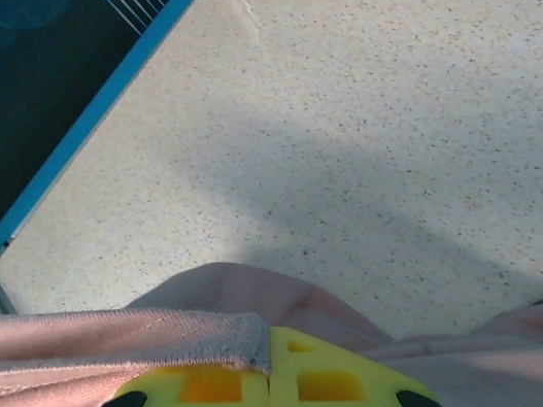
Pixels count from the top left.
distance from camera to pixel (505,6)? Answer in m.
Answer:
~0.416 m
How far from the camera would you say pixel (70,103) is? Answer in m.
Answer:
~0.707 m
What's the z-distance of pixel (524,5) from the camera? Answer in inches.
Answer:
~16.0 in
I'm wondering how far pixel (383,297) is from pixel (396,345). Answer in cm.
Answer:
~4.3 cm
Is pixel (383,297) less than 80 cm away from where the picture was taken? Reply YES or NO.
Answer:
YES
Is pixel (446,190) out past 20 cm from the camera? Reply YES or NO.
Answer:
YES
